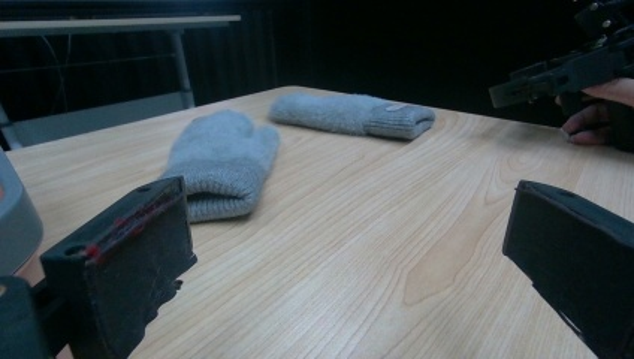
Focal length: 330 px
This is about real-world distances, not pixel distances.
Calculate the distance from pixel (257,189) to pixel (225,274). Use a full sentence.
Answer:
The distance of pixel (257,189) from pixel (225,274) is about 2.9 inches.
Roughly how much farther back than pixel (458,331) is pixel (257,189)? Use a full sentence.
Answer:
Along the depth axis, pixel (257,189) lies beyond pixel (458,331) by 3.8 inches.
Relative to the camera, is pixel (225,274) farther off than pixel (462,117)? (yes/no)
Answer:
no
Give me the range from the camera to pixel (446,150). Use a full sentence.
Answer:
Pixel (446,150) lies at roughly 13.7 inches from the camera.
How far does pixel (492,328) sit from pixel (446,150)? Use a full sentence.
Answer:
In the real scene, pixel (446,150) and pixel (492,328) are separated by 9.0 inches, point to point.
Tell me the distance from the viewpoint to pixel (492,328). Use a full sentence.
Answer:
Looking through the camera, pixel (492,328) is about 6.0 inches away.
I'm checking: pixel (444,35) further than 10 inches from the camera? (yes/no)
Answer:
yes
